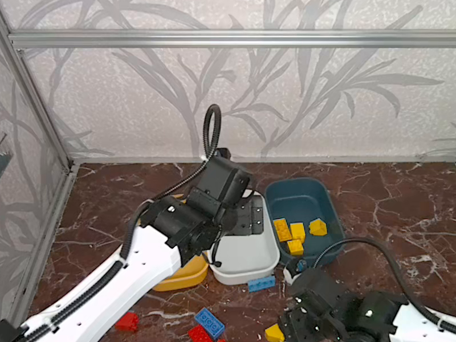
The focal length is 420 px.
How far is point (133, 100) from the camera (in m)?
1.11
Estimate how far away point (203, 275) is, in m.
0.94
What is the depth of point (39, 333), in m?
0.43
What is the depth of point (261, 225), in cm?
70.9
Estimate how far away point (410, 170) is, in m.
1.22
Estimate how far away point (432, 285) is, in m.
0.98
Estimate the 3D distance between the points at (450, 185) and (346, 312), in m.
0.73
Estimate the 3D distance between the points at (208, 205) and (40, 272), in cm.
65.1
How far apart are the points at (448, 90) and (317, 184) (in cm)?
42.5
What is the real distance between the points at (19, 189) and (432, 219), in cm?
106.1
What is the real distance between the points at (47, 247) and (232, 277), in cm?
50.0
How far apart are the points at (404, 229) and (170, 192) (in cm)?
71.3
